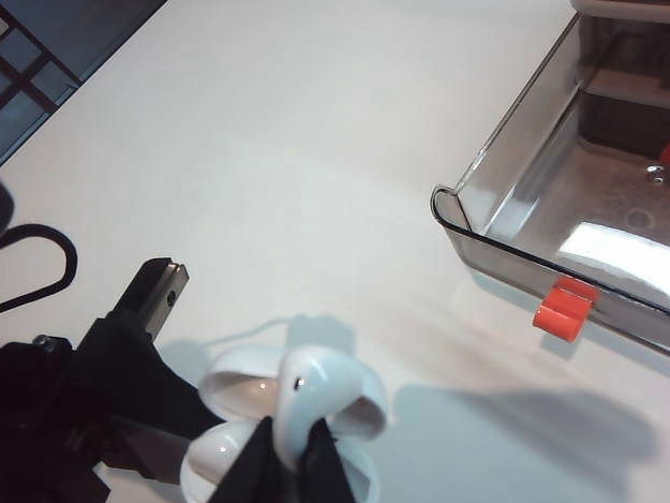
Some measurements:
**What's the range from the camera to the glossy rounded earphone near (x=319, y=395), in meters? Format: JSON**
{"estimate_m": 0.093}

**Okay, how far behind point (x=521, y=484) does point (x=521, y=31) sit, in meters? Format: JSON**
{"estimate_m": 0.156}

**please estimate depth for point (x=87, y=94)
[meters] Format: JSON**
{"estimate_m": 0.664}

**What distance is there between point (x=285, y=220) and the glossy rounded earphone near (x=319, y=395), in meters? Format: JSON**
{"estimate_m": 0.295}

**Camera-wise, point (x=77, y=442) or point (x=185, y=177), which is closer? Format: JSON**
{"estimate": "point (x=77, y=442)"}

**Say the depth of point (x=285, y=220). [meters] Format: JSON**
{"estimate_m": 0.381}

